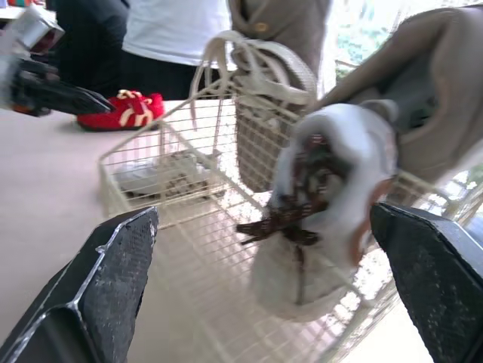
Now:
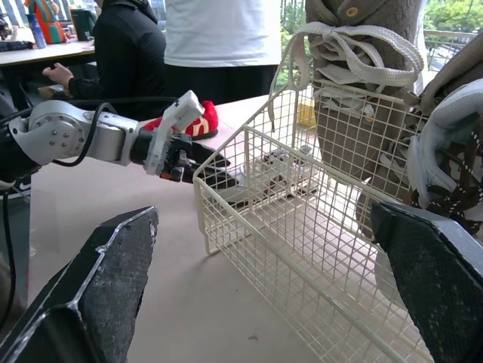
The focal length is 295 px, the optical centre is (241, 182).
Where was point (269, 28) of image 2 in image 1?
hidden
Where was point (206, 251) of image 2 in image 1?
hidden
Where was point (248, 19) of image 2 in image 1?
[213, 22]
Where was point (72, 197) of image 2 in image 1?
out of view
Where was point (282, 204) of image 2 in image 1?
[200, 204]
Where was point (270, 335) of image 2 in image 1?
[148, 328]
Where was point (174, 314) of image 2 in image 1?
hidden
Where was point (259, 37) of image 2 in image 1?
hidden
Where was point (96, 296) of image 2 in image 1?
on the gripper
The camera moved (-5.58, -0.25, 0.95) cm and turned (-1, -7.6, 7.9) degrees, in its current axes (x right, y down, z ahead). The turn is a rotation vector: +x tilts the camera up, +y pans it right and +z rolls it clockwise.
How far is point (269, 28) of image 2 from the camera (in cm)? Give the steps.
Match in image 1: hidden, so can't triangulate
Estimated depth ≈ 86.5 cm
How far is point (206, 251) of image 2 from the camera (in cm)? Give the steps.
Match in image 1: hidden, so can't triangulate
Estimated depth ≈ 34.6 cm
